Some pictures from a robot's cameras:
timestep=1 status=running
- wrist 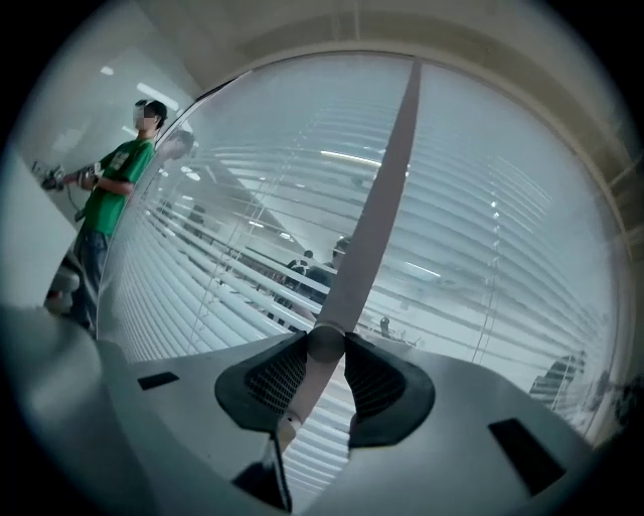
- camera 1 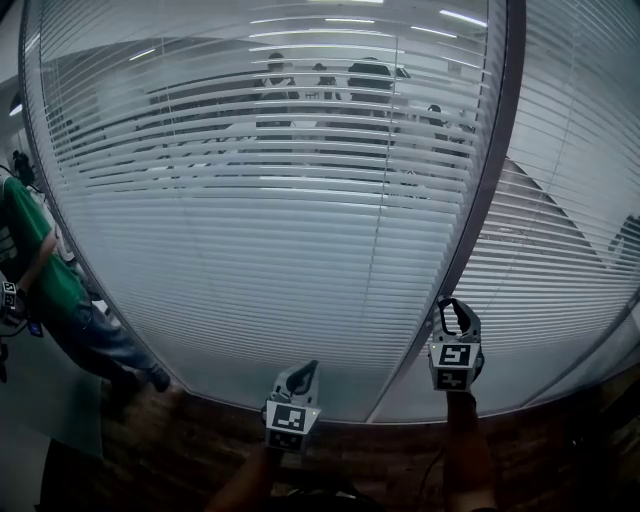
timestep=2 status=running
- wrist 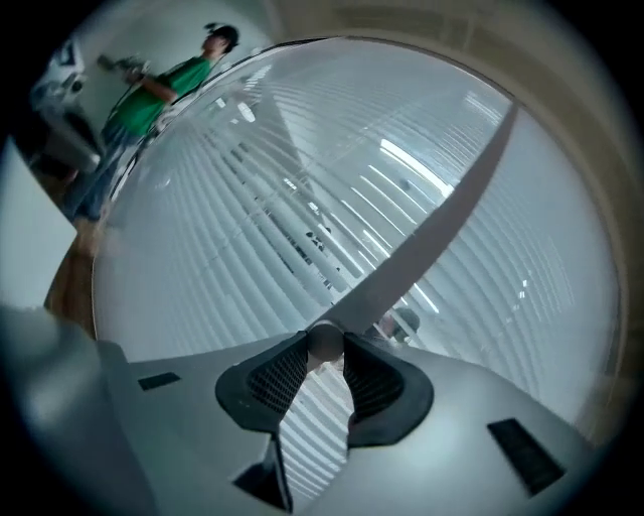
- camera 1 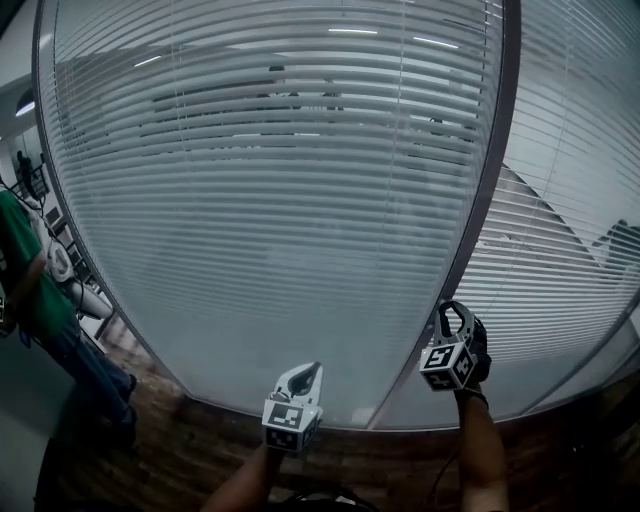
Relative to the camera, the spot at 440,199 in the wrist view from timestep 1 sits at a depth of 13.4 cm.
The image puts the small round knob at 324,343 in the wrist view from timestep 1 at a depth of 10.7 cm.
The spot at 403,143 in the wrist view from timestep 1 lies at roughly 15.2 cm from the camera.
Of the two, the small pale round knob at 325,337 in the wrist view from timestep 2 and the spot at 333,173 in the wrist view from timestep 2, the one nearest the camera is the small pale round knob at 325,337 in the wrist view from timestep 2.
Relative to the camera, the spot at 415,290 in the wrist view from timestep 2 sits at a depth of 12.4 cm.
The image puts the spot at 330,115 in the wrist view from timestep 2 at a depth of 21.2 cm.
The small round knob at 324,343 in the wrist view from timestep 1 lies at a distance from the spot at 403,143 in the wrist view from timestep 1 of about 23.6 cm.
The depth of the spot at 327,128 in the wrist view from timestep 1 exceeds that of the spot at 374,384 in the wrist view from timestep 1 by 13.8 cm.
